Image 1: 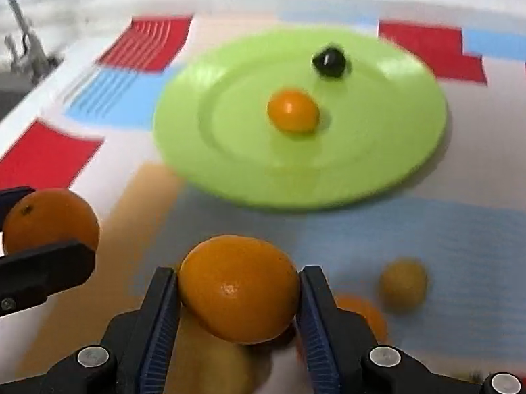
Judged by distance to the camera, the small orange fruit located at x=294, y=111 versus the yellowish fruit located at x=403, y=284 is farther.
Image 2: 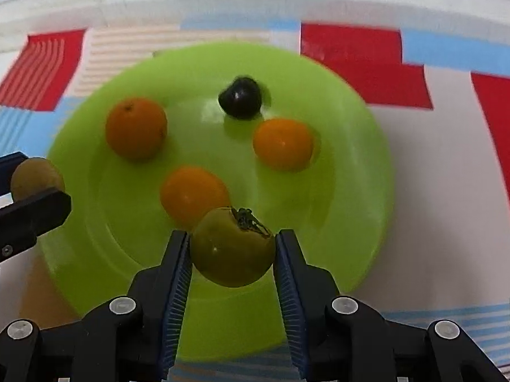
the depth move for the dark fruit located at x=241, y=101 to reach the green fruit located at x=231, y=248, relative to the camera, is closer
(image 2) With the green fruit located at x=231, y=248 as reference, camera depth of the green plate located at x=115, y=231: farther.
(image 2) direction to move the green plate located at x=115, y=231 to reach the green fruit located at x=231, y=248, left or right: right
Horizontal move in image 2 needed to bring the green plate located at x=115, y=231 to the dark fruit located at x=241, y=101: right.
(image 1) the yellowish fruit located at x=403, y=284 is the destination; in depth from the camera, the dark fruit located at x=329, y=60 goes closer
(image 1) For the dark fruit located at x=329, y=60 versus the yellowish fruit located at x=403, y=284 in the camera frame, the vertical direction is up.
